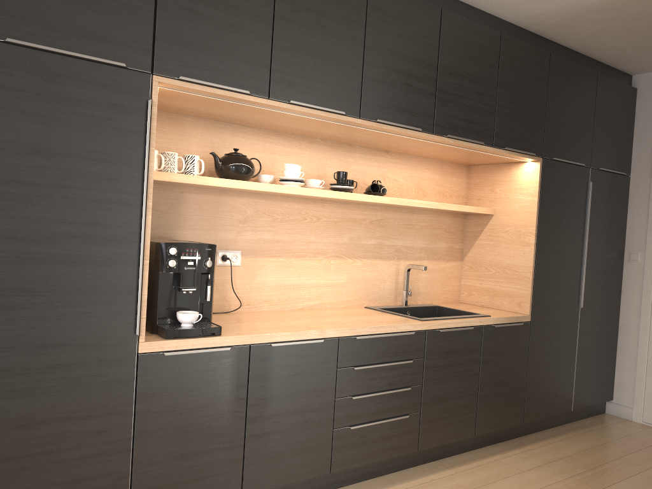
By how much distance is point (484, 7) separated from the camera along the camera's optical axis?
10.9ft

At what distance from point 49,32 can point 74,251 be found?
77cm

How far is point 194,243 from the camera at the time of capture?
2.44 metres

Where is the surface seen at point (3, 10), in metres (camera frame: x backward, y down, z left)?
(-1.88, -0.78, 1.07)

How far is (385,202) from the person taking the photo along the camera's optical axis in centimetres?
339

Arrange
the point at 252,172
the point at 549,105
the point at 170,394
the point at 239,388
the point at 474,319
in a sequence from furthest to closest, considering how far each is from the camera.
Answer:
the point at 549,105 → the point at 474,319 → the point at 252,172 → the point at 239,388 → the point at 170,394

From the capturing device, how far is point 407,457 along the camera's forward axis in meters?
3.22

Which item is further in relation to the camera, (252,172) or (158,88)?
(252,172)

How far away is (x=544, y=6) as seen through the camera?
10.7 ft

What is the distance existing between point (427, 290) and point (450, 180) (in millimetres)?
812

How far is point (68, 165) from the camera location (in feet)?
6.66

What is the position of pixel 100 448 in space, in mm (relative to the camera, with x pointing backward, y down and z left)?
(-2157, 779, 860)

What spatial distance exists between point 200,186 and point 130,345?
0.92m

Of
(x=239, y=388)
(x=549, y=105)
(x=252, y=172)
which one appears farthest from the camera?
(x=549, y=105)

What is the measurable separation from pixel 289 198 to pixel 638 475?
2.63m

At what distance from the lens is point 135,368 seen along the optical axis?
222cm

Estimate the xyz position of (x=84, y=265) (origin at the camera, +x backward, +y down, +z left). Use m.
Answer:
(-2.08, 0.08, 0.89)

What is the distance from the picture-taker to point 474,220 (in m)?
4.15

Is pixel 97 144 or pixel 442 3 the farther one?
pixel 442 3

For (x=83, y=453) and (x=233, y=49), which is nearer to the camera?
(x=83, y=453)

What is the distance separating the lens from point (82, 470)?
2.12 metres

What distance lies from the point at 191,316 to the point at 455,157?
2.22 meters

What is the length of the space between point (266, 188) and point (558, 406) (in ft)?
8.82
